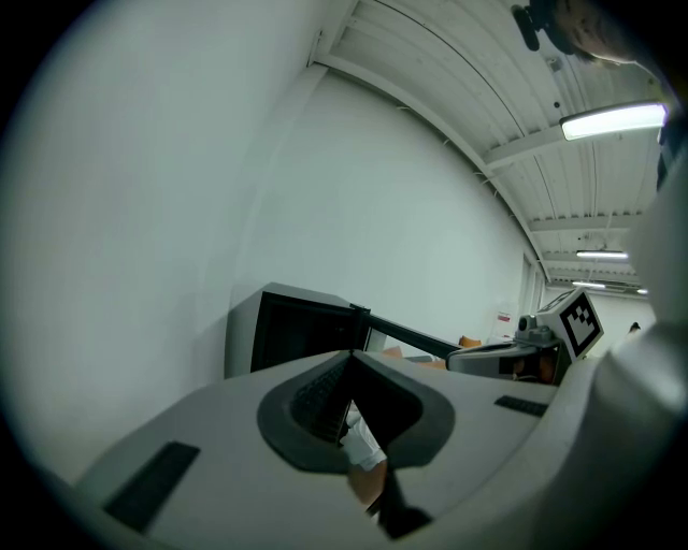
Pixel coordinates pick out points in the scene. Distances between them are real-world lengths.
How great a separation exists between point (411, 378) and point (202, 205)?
894 mm

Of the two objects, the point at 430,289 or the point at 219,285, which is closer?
the point at 219,285

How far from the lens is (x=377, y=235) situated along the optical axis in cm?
102.1

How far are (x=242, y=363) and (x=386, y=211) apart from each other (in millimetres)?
1297

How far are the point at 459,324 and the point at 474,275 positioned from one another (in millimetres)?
554

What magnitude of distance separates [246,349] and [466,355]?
3.216ft

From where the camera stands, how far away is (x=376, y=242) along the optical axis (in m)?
1.020

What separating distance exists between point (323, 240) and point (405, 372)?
874 millimetres

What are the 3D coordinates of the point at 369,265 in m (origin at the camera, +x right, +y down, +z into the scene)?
(0.138, -0.050, 1.009)

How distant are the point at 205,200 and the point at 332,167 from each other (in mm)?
715

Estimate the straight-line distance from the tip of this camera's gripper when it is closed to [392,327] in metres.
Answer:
0.403

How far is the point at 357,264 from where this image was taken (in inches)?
38.52

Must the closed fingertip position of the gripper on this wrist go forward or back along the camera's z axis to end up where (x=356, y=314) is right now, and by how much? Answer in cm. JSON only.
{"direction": "forward", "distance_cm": 49.4}

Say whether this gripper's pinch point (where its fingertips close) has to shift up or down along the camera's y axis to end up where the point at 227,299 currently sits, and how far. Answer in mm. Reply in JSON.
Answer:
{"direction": "down", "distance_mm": 69}

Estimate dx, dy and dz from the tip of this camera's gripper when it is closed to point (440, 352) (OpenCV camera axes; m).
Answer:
(0.227, 0.148, 0.246)

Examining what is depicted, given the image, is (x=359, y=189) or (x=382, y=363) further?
(x=359, y=189)

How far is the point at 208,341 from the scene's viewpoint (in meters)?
0.629

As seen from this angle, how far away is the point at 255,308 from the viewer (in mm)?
781

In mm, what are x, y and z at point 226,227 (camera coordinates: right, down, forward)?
(-577, -223, 656)

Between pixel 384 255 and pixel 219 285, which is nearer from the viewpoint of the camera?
pixel 219 285

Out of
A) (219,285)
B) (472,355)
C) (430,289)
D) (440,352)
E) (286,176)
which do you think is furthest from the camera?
(430,289)

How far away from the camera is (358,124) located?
36.69 inches

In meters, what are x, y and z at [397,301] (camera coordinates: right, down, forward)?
(0.350, 0.194, 1.104)

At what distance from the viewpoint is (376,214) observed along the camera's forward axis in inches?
39.82

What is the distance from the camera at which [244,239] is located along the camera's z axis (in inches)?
28.12

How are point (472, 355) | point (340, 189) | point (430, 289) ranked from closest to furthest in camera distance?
point (472, 355) → point (340, 189) → point (430, 289)

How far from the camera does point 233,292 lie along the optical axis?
2.416 feet
